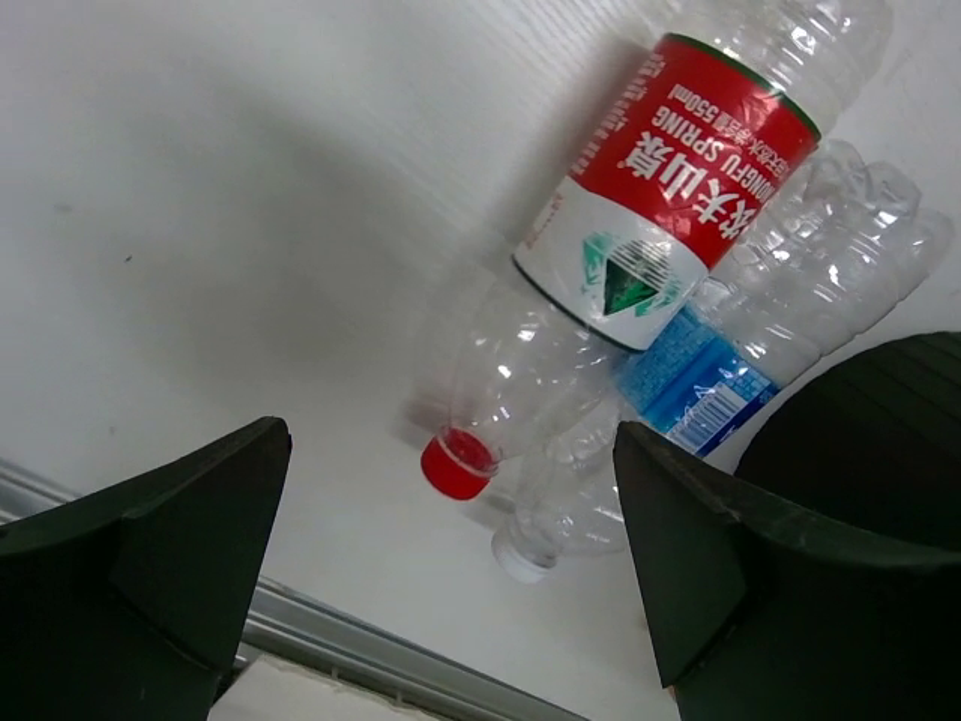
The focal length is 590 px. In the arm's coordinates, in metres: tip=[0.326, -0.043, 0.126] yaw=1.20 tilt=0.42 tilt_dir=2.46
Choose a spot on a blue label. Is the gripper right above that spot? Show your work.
Blue label: pixel (692, 389)
Where the gripper would land: (422, 275)
Gap right in the picture ≈ 0.100 m
Gap up in the picture ≈ -0.030 m
Picture right, in the arm's axes = (cos(yaw), sin(yaw)) = (cos(1.20), sin(1.20)) = (0.362, 0.932)
Picture up, in the arm's axes = (-sin(yaw), cos(yaw)) = (-0.932, 0.362)
Move = gap right × picture right + gap up × picture up = 0.100 × (0.362, 0.932) + (-0.030) × (-0.932, 0.362) = (0.064, 0.082) m
Target = tip + move = (0.326, -0.043) + (0.064, 0.082) = (0.390, 0.039) m
Length of the move = √(0.064² + 0.082²) = 0.104 m
Lined up (within 0.02 m)? 0.104 ≥ 0.02, so no
